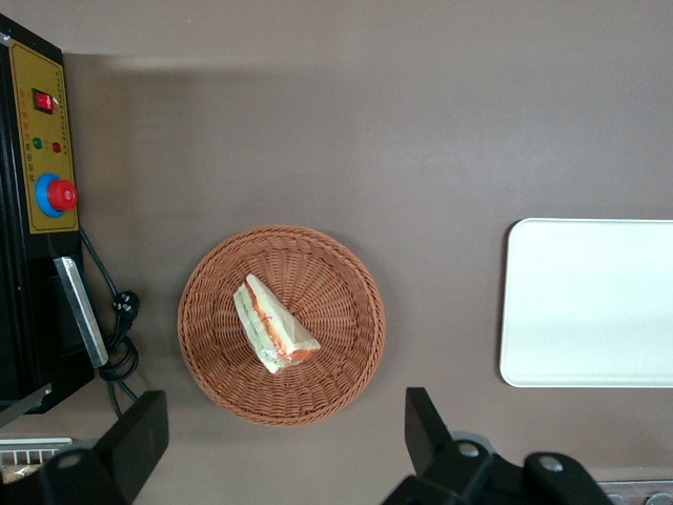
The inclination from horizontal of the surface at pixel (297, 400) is 50°.
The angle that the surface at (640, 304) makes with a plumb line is 90°.
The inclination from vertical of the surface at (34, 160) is 4°.
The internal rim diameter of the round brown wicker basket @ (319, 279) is 27.5 centimetres.
